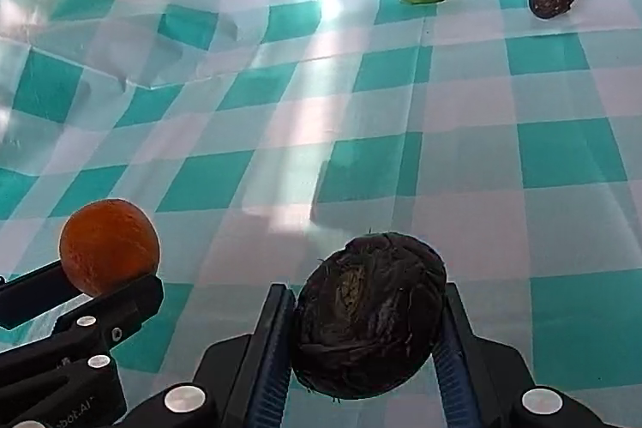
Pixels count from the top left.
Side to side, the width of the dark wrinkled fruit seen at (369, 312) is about 32 millimetres.
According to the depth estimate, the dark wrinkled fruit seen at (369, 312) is 104 millimetres from the camera.
